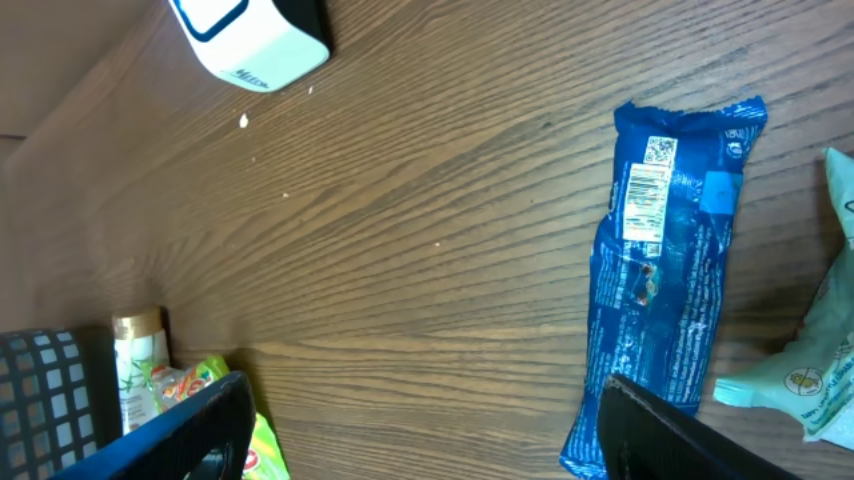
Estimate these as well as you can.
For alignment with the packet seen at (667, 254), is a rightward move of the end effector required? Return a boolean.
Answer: true
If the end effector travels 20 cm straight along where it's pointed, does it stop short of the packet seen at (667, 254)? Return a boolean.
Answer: false
